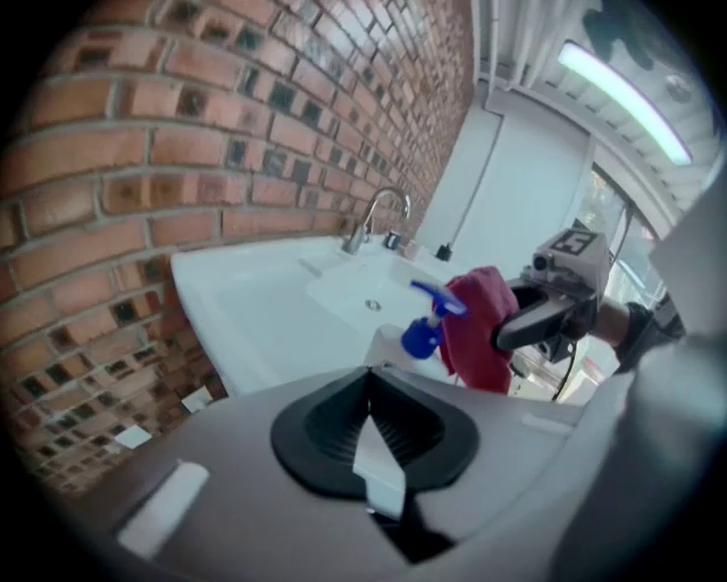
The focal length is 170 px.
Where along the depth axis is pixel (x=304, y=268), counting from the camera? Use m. Pixel (x=304, y=268) sits about 0.420 m away.
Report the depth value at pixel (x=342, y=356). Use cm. Close to 25.6 cm.
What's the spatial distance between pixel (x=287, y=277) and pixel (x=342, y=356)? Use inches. Somewhere around 8.6 in.
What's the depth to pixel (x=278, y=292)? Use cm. Somewhere near 31.7 cm.
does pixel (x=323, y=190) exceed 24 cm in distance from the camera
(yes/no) Yes.
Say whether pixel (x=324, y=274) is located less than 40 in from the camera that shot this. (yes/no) Yes.
